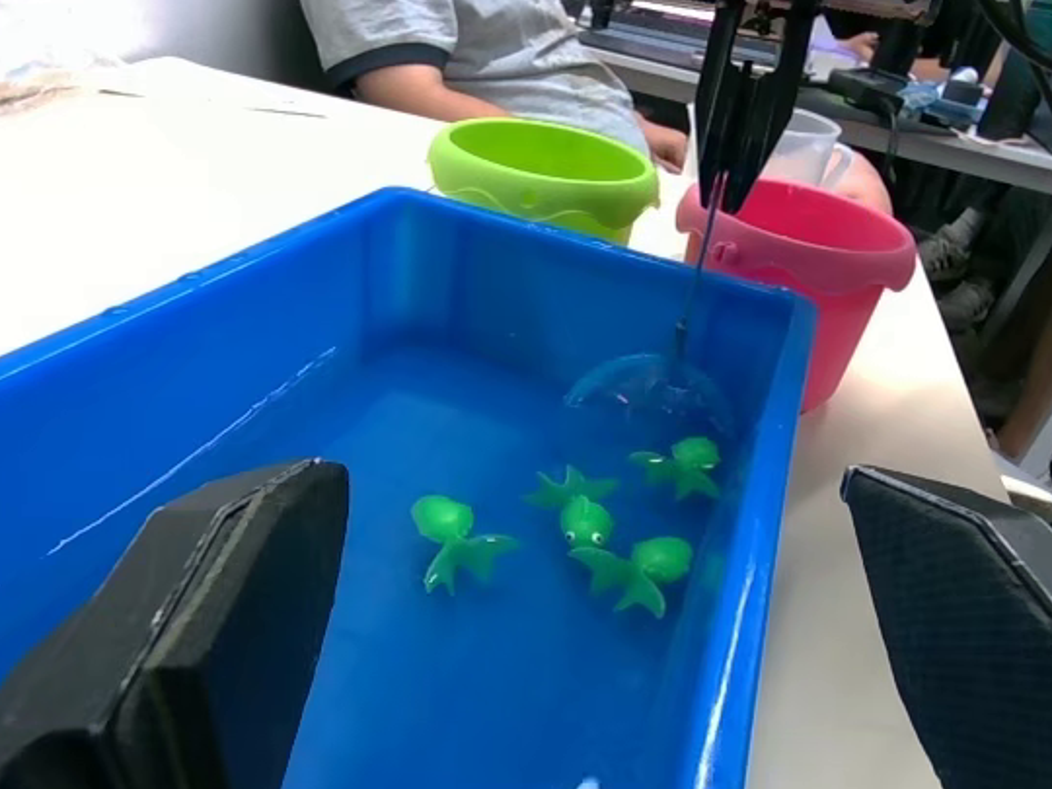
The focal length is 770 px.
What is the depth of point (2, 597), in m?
0.193
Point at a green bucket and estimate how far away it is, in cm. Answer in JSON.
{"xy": [558, 187], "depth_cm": 34.6}
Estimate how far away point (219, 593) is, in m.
0.062
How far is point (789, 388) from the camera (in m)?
0.244
